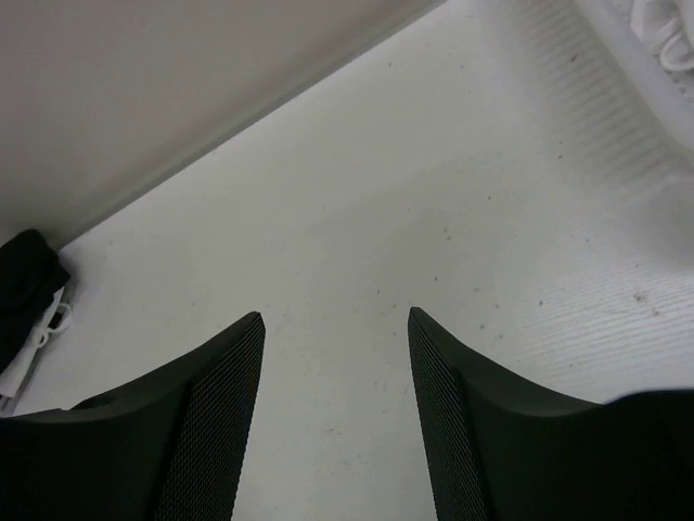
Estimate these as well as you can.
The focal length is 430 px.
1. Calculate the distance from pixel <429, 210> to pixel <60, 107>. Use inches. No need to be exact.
About 17 inches, straight-line.
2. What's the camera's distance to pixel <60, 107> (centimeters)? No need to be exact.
Its depth is about 49 centimeters.
